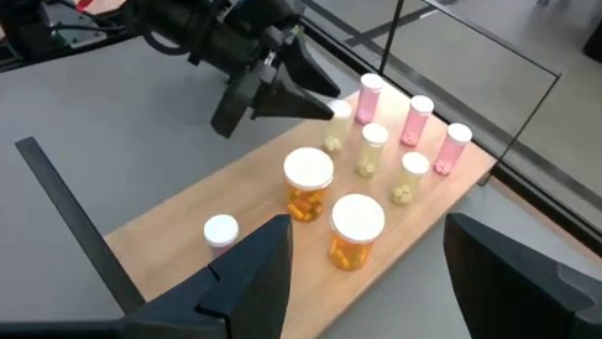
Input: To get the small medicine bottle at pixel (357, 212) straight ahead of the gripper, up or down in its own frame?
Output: down
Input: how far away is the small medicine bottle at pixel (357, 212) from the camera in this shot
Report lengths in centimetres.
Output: 34.0 cm
